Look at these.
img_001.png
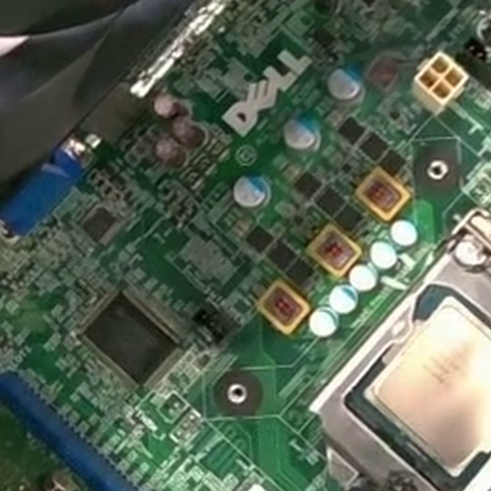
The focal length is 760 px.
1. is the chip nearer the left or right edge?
Left
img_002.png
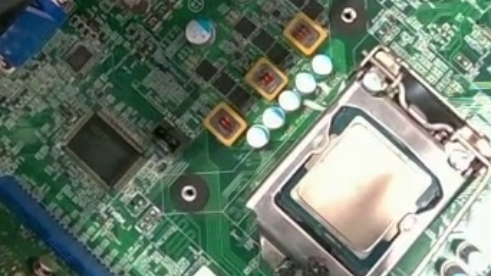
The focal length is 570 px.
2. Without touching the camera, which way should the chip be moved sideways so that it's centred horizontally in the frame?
Right
